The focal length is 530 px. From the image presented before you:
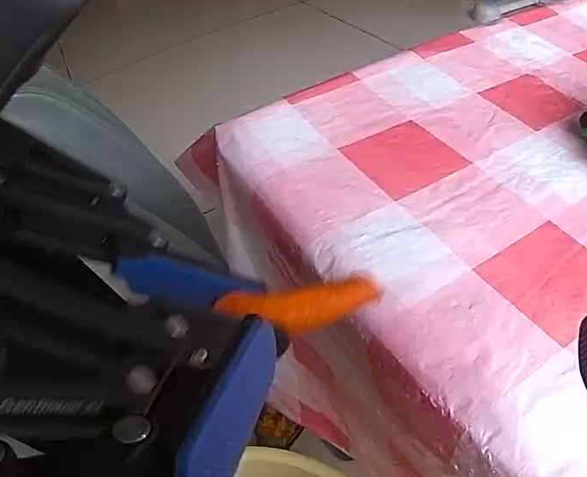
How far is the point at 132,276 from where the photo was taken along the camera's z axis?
174 millimetres

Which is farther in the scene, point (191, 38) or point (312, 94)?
point (191, 38)

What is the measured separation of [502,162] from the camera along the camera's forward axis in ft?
0.895

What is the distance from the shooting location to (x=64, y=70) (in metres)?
1.547

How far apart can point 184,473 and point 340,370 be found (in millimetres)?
219

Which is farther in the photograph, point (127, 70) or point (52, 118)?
point (127, 70)

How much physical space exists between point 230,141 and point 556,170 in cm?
19.0

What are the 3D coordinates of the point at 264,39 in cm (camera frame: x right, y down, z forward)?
(-10.0, -56.0, 145.2)

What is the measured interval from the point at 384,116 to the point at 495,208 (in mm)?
100

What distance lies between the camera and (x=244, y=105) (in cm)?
120.2

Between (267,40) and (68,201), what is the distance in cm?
139.4

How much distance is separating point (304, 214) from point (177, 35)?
151.5 cm

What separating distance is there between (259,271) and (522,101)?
203 millimetres

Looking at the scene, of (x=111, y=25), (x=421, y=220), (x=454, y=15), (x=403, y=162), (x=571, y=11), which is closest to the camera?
(x=421, y=220)

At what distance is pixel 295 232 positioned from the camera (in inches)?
10.09

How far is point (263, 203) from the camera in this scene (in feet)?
0.912

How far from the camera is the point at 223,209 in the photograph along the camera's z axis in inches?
13.55

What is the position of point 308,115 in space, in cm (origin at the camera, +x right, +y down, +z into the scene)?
(0.8, -7.5, 32.4)

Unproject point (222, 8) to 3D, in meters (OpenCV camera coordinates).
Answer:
(-0.276, -0.772, 1.706)

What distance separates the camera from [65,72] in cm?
153.6

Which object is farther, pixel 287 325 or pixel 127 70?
pixel 127 70

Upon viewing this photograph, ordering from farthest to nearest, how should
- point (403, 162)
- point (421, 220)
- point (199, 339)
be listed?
point (403, 162) → point (421, 220) → point (199, 339)

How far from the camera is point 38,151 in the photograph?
0.579 feet
